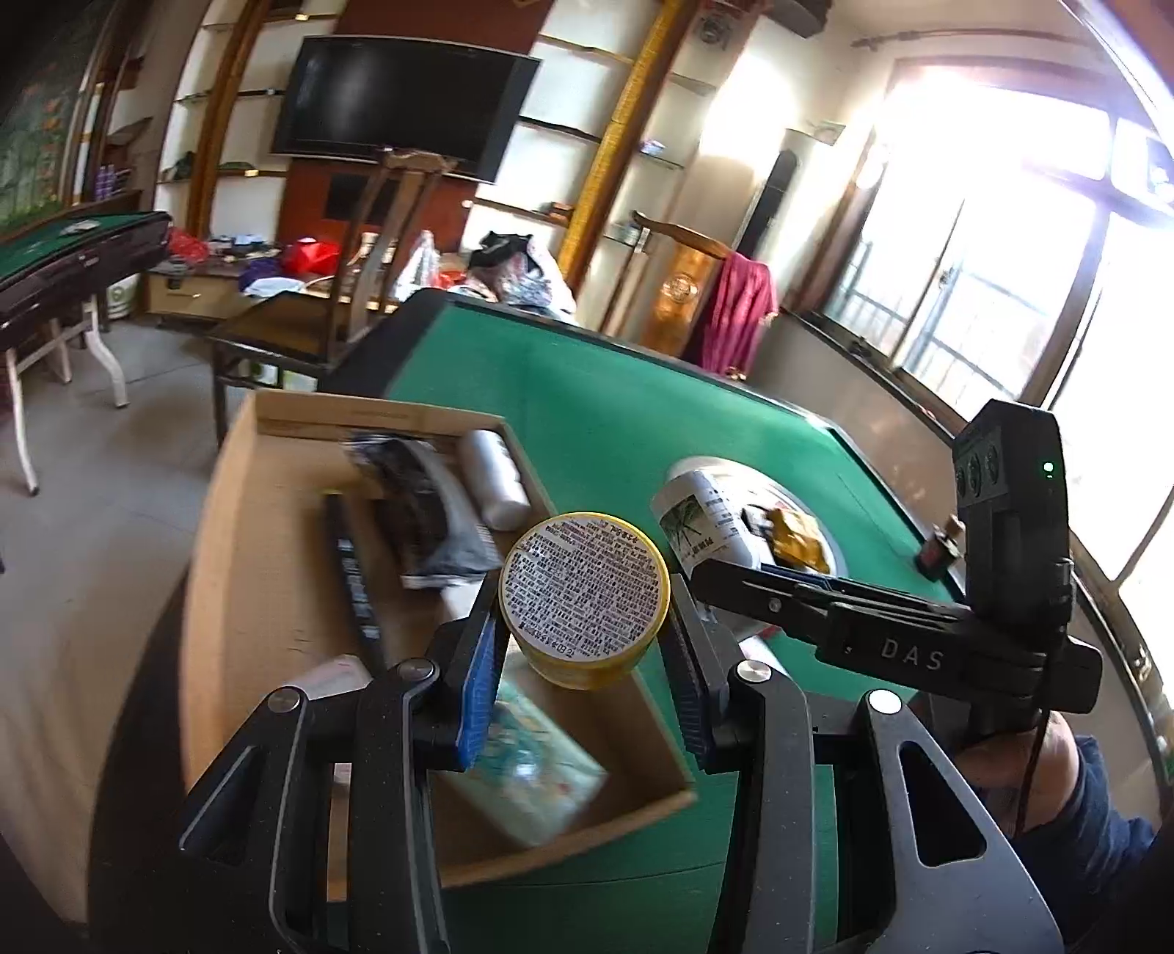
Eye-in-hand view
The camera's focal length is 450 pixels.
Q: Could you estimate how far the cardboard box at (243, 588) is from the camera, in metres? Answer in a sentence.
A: The camera is separated from the cardboard box at (243, 588) by 0.189 metres.
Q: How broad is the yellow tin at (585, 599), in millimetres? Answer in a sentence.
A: Measured across, the yellow tin at (585, 599) comes to 39 millimetres.
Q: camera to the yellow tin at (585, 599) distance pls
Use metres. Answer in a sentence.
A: In this image, the depth of the yellow tin at (585, 599) is roughly 0.098 metres.
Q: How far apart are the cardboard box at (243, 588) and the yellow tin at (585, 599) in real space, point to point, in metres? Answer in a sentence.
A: Between the cardboard box at (243, 588) and the yellow tin at (585, 599), the distance is 0.207 metres.
